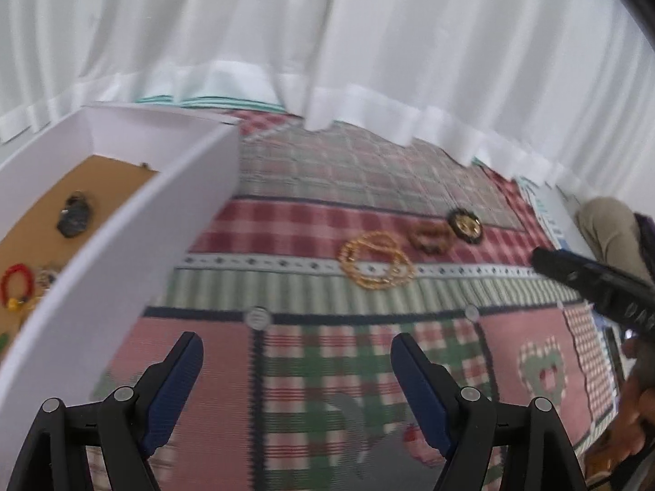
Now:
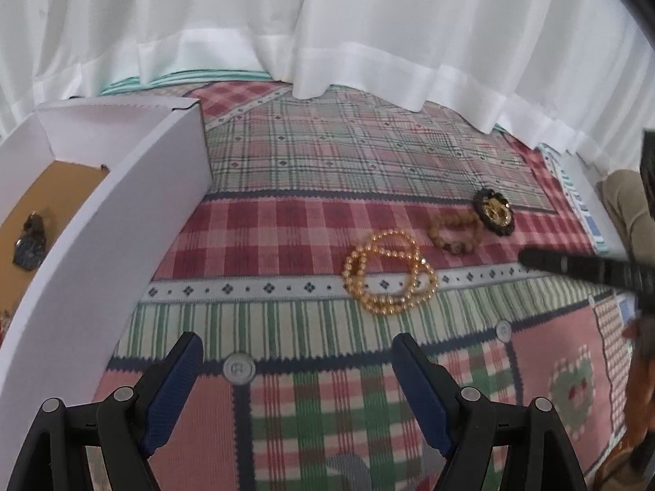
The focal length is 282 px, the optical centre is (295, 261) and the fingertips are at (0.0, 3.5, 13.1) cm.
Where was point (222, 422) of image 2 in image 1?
[240, 360]
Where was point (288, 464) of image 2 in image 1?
[293, 398]
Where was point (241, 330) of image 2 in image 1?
[260, 291]
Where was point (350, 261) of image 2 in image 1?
[345, 250]
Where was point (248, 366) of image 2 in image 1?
[264, 317]
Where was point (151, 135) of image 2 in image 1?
[201, 141]
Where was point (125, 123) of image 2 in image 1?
[175, 129]
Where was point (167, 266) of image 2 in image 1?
[201, 243]
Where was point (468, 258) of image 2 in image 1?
[441, 257]
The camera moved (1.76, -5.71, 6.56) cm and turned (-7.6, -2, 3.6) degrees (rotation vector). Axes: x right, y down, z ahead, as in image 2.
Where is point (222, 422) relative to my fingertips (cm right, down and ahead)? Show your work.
In image 1: (240, 360)
Lens distortion: too large to triangulate
Estimated depth ≈ 16.9 cm
Right of the camera ≈ -5.1 cm
Down from the camera ≈ 11.3 cm
From the fingertips = (right, down, depth) - fingertips = (-5.1, 11.3, 16.9) - (0.0, 3.5, 13.1) = (-5.1, 7.8, 3.8) cm
If I closed now, would that point be between the fingertips? no
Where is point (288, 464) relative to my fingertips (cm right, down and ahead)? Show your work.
In image 1: (293, 398)
Lens distortion: too large to triangulate
Estimated depth ≈ 15.7 cm
Right of the camera ≈ -0.5 cm
Down from the camera ≈ 14.0 cm
From the fingertips = (right, down, depth) - fingertips = (-0.5, 14.0, 15.7) - (0.0, 3.5, 13.1) = (-0.5, 10.5, 2.6) cm
If I closed now, would that point be between the fingertips? no
